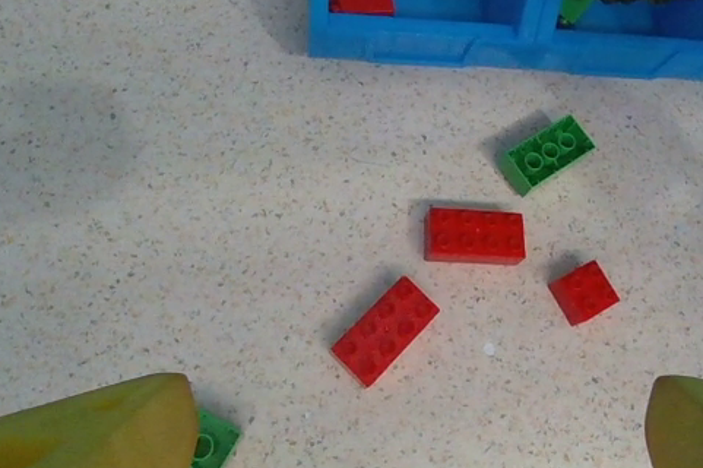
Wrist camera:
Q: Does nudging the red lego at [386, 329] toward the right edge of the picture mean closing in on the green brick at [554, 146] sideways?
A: yes
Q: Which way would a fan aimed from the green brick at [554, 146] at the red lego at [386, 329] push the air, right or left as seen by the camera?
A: left
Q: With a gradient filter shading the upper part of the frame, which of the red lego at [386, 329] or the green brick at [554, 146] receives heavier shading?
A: the green brick
